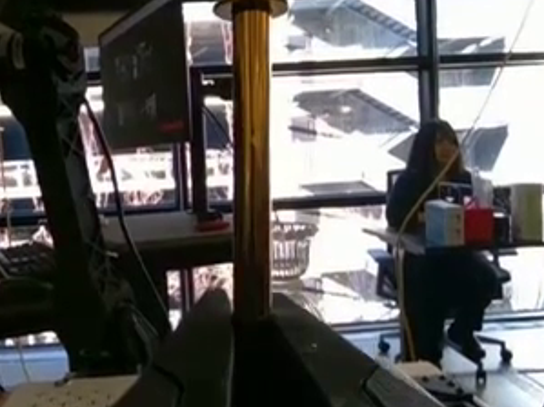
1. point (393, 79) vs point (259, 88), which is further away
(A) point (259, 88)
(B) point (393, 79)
B
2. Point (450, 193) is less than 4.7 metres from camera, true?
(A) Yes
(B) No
A
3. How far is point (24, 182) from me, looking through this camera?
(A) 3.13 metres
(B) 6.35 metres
A
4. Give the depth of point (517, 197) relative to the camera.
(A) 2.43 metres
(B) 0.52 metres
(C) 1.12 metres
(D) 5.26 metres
A
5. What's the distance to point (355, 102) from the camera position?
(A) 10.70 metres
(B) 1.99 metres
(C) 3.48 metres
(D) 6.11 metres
C
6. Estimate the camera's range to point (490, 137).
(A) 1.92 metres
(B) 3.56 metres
B
